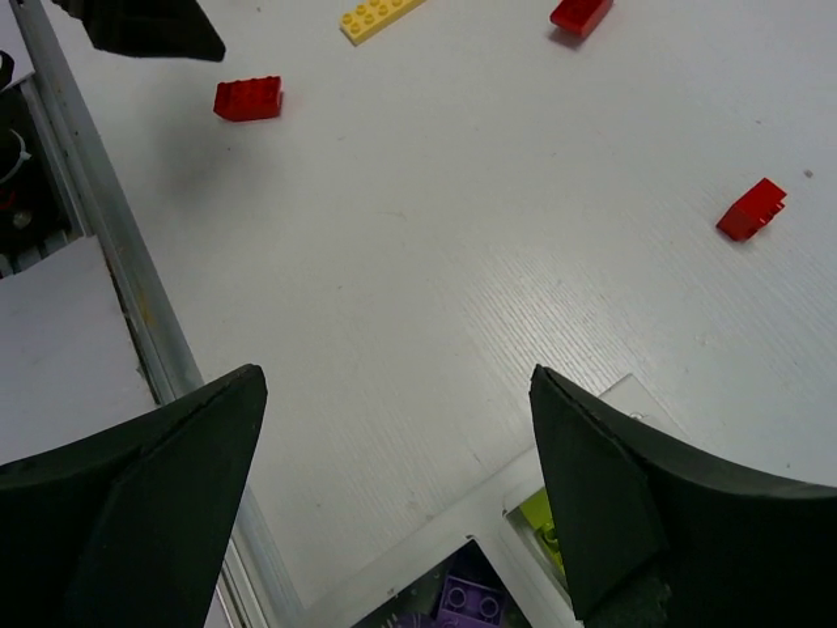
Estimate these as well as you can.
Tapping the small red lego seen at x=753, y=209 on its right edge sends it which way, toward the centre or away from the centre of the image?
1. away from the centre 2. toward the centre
2
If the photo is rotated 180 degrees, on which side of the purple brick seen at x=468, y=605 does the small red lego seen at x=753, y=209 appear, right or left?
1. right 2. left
2
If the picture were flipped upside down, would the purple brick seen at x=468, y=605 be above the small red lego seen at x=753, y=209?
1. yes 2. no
1
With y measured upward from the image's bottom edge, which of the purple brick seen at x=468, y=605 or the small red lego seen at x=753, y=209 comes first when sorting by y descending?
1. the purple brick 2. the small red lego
2
